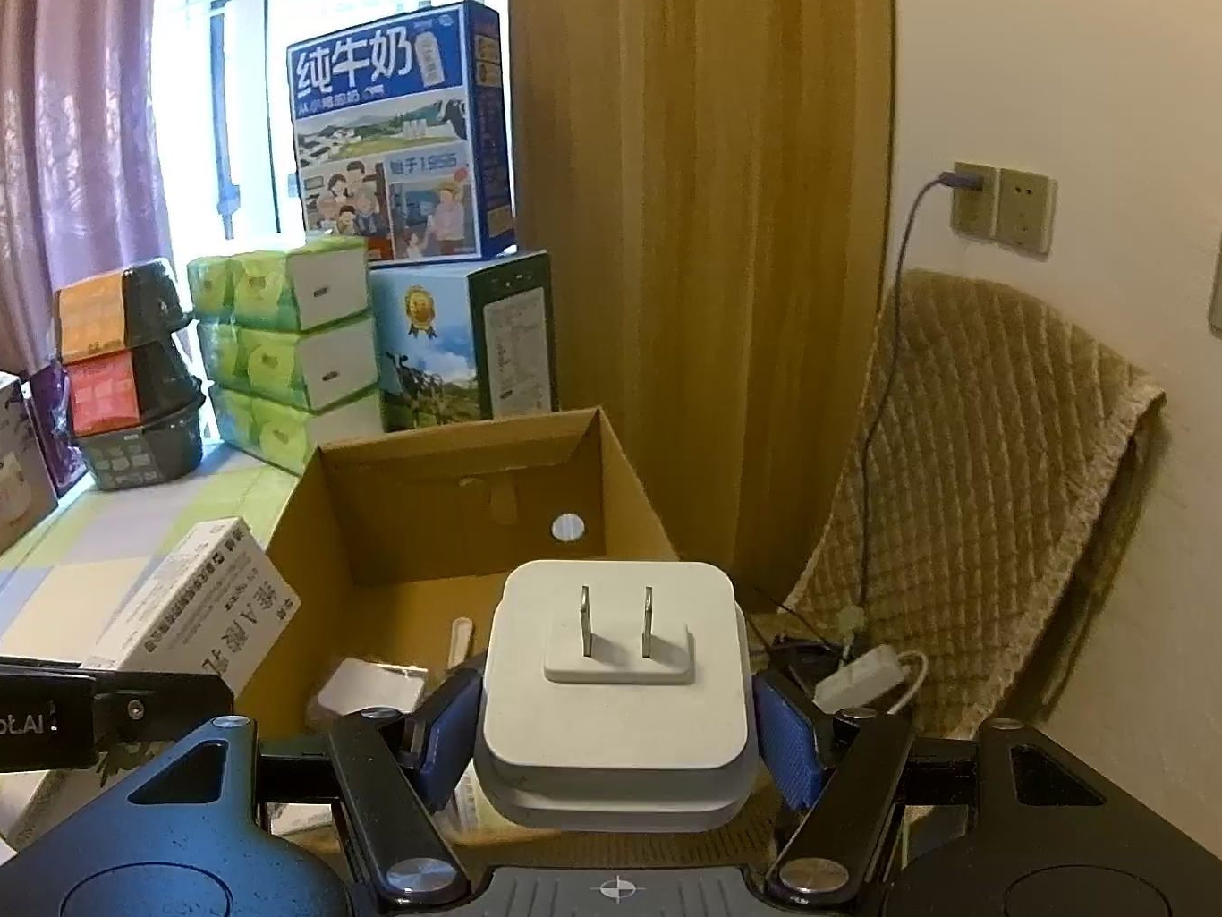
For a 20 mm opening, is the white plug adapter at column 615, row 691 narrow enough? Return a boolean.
false
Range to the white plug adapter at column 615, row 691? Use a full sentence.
The range from the camera to the white plug adapter at column 615, row 691 is 0.124 m.
